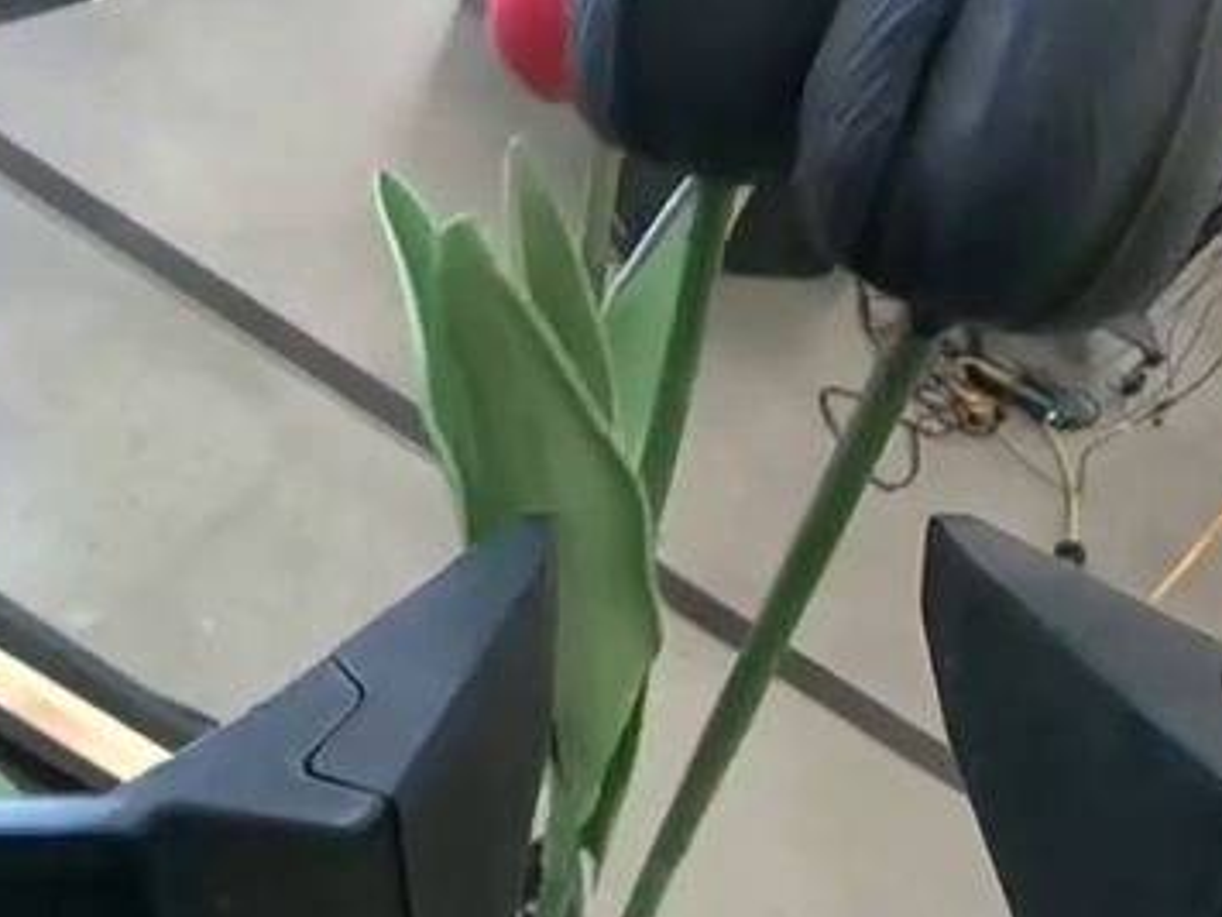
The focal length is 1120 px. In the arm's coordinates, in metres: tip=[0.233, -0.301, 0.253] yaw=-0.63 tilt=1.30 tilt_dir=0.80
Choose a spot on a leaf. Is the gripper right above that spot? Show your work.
Leaf: at (550, 472)
Spot straight below the gripper: (772, 569)
Error right in the picture ≈ -0.022 m
Error up in the picture ≈ 0.006 m
Picture right, in the arm's axes = (cos(yaw), sin(yaw)) = (cos(-0.63), sin(-0.63)) = (0.808, -0.589)
Picture up, in the arm's axes = (-sin(yaw), cos(yaw)) = (0.589, 0.808)
Move = error right × picture right + error up × picture up = -0.022 × (0.808, -0.589) + 0.006 × (0.589, 0.808) = (-0.014, 0.018) m
Target = tip + move = (0.233, -0.301) + (-0.014, 0.018) = (0.219, -0.283) m
Distance to move = √((-0.014)² + 0.018²) = 0.023 m
Lined up (within 0.02 m)? 0.023 ≥ 0.02, so no
